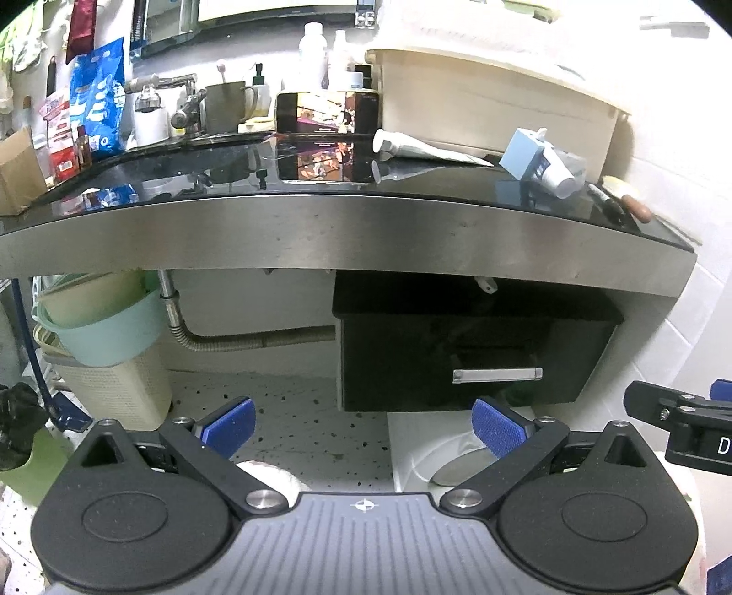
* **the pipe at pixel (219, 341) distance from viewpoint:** 27.8 in
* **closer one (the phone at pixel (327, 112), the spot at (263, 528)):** The spot at (263, 528)
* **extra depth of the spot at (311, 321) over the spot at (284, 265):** 27.0 in
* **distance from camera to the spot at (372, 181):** 11.3 in
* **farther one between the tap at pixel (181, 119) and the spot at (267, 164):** The tap at pixel (181, 119)
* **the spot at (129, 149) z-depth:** 23.1 in
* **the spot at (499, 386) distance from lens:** 20.2 in
